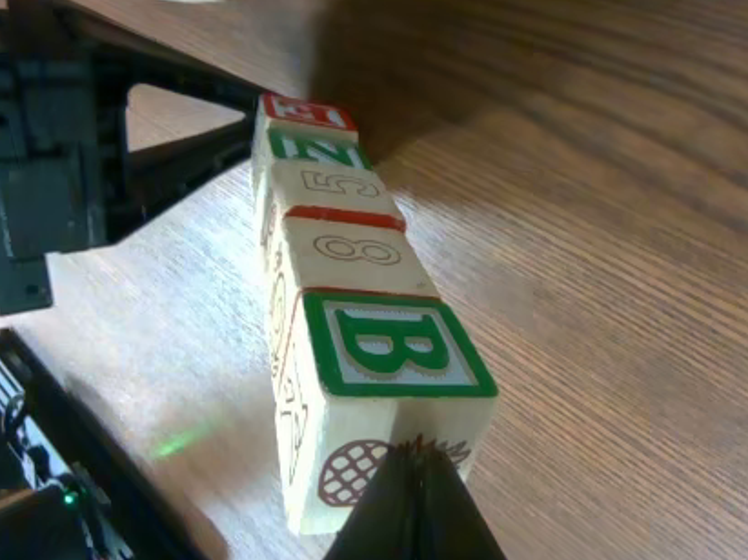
Q: The distance from the gripper fingertips to the picture block @ [383, 375] is what? In mm, please. Tell me briefly.
A: Something like 18 mm.
